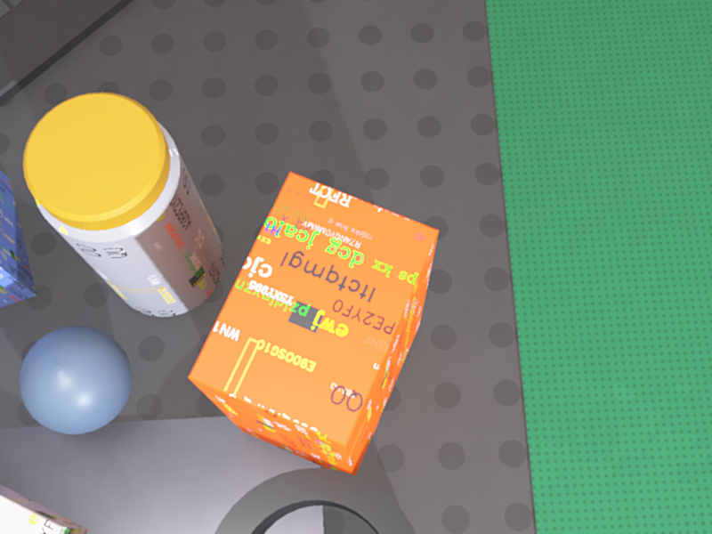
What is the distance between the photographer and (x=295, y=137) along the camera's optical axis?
545mm

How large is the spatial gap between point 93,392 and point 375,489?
5.85 inches

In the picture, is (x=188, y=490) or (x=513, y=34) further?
(x=513, y=34)

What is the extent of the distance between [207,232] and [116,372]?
0.086 metres

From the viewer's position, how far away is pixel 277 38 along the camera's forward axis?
1.861ft

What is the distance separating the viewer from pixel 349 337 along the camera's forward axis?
0.344m

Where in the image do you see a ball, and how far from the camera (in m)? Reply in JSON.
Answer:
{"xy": [76, 380], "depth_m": 0.441}

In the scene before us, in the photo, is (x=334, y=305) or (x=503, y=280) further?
(x=503, y=280)

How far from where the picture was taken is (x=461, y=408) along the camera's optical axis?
1.613ft

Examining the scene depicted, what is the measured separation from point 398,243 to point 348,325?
0.129 ft

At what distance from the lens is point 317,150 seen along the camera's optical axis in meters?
0.542

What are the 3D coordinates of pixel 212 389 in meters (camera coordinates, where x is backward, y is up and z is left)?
(-0.344, -0.047, 0.056)

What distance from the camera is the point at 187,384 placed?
498 mm

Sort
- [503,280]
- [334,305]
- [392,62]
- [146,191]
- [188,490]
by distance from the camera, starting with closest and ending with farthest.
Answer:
[334,305], [146,191], [188,490], [503,280], [392,62]

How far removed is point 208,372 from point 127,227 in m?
0.085

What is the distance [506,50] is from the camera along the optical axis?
4.981 feet

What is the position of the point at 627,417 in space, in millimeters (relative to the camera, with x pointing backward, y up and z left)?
(-1320, -225, -405)

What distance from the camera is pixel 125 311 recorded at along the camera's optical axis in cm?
51.2

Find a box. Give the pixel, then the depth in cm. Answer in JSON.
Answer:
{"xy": [319, 323], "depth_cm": 34.6}
